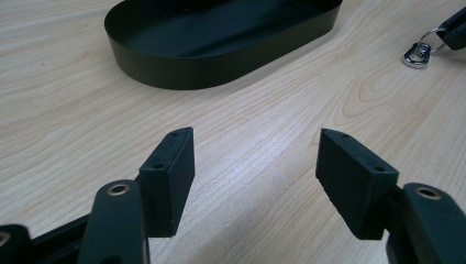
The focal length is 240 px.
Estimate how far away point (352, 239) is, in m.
0.13
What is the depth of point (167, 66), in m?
0.19
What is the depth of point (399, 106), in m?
0.20
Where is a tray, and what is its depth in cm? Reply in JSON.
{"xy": [188, 44], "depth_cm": 25.4}
